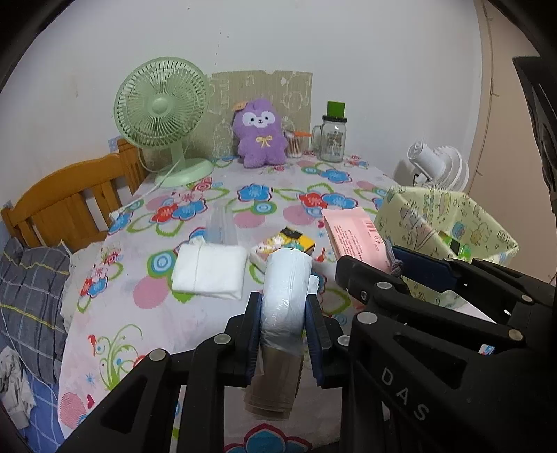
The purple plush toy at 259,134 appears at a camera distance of 52.0 cm.
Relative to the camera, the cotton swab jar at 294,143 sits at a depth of 59.5 cm.
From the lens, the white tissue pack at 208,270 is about 24.4 cm away.
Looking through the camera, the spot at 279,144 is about 54.6 cm away.
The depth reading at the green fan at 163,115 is 33.4 cm.
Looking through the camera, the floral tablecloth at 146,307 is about 22.2 cm away.
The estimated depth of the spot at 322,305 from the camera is 23.5 cm.
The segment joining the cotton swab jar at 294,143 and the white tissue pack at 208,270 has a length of 50.1 cm.
